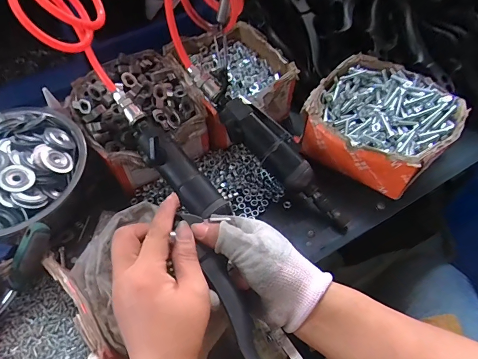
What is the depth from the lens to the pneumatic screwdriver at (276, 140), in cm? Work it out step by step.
Edge pixels: (191, 64), (344, 233)
True size across the view ≈ 27.7 cm
Size in pixels = √((344 - 191)² + (233 - 64)²) = 228 px
Focal length ≈ 350 px
Depth = focal length · true size / size in pixels = 350 · 27.7 / 228 = 42.5 cm
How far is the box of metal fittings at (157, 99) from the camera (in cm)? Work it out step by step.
Edge pixels: (92, 70), (154, 181)
True size across the view ≈ 16.8 cm
Size in pixels = √((154 - 92)² + (181 - 70)²) = 127 px
Depth = focal length · true size / size in pixels = 350 · 16.8 / 127 = 46.3 cm
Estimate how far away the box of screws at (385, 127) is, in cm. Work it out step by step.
Edge pixels: (314, 89), (442, 154)
True size across the view ≈ 19.0 cm
Size in pixels = √((442 - 314)² + (154 - 89)²) = 144 px
Depth = focal length · true size / size in pixels = 350 · 19.0 / 144 = 46.2 cm
